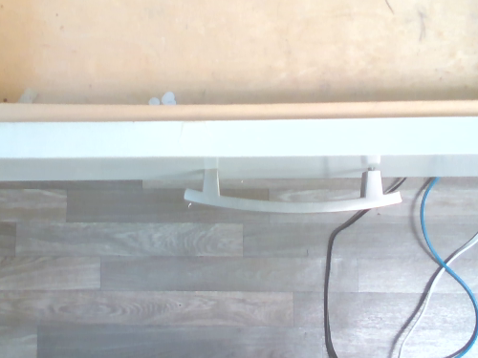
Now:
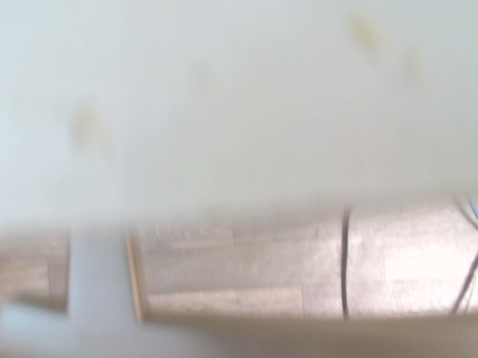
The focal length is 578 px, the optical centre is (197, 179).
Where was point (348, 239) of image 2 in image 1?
[331, 258]
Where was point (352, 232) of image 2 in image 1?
[334, 254]
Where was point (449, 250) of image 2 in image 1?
[409, 273]
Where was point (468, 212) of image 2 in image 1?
[424, 244]
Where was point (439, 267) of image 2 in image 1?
[400, 285]
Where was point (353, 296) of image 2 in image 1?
[332, 303]
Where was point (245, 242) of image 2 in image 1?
[252, 255]
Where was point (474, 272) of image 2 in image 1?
[428, 291]
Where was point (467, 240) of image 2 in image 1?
[423, 265]
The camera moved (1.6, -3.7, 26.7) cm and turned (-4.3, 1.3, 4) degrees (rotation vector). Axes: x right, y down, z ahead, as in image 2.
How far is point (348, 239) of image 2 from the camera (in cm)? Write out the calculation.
Match in image 1: (331, 258)
Lens distortion: small
With the camera's turn undone = (331, 258) rotated by (4.3, -1.3, -4) degrees = (320, 205)
Disparity in y = 205 - 239 = -34 px
Pixels from centre = 205 - 179 = 26 px
Depth = (focal length × move down - pixels from centre × move ahead) / disparity = (578 × (-3.7) - 26 × 26.7) / (-34) = (-2138.6 - 694.2) / (-34) = -2832.8 / (-34) = 83.3 cm
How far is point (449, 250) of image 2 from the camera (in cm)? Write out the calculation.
Match in image 1: (409, 273)
Lens distortion: small
With the camera's turn undone = (409, 273) rotated by (4.3, -1.3, -4) degrees = (397, 214)
Disparity in x = 397 - 449 = -52 px
Pixels from centre = 397 - 197 = 200 px
Depth = (focal length × move right - pixels from centre × move ahead) / disparity = (578 × 1.6 - 200 × 26.7) / (-52) = (924.8 - 5340) / (-52) = -4415.2 / (-52) = 84.9 cm
